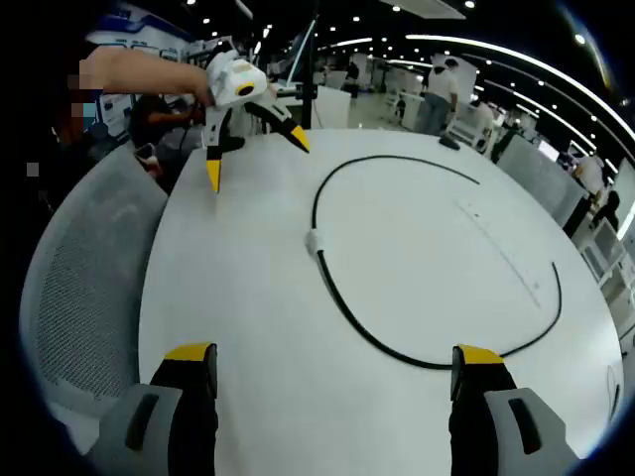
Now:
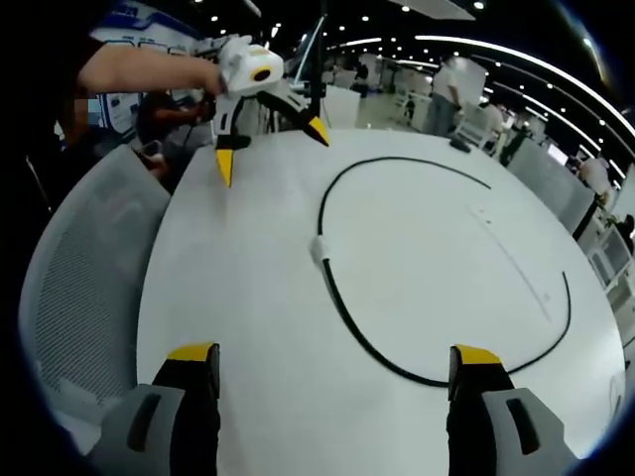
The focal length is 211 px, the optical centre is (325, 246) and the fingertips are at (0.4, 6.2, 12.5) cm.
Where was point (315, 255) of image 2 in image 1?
[310, 248]
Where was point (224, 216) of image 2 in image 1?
[220, 215]
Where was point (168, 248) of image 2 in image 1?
[165, 248]
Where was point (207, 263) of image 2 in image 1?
[203, 257]
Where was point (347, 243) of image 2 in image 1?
[341, 237]
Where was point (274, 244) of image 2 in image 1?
[269, 238]
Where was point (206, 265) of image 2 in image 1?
[202, 259]
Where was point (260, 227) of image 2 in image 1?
[255, 223]
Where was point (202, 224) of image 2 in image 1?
[199, 223]
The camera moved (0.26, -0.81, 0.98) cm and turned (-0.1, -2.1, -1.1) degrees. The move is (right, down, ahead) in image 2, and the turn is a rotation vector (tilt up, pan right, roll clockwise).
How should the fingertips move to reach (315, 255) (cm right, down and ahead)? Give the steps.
Match in image 1: (310, 248)
Lens distortion: small
Corrected for the turn = (310, 248) rotated by (0.1, 2.1, 1.1) degrees = (318, 247)
Parallax in y = 247 - 255 = -8 px, too small to triangulate
Estimated depth: about 25.4 cm
Right of the camera = (x - centre x) * depth / focal length = (315 - 325) * 25.4 / 211 = -1.2 cm
Down from the camera = (y - centre y) * depth / focal length = (255 - 246) * 25.4 / 211 = 1.1 cm
Offset = (right, down, depth) - fingertips = (-1.2, 1.1, 25.4) - (0.4, 6.2, 12.5) = (-1.6, -5.1, 12.9) cm
Between the fingers? no
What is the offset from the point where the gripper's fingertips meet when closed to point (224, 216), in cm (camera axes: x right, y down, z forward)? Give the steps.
Match in image 1: (220, 215)
Lens distortion: small
Corrected for the turn = (220, 215) rotated by (0.1, 2.1, 1.1) degrees = (230, 213)
Parallax in x = 230 - 224 = 6 px, too small to triangulate
Estimated depth: about 29.6 cm
Right of the camera: about -15.4 cm
Down from the camera: about -4.5 cm
Offset = (right, down, depth) - fingertips = (-15.4, -4.5, 29.6) - (0.4, 6.2, 12.5) = (-15.8, -10.7, 17.1) cm
Between the fingers? no
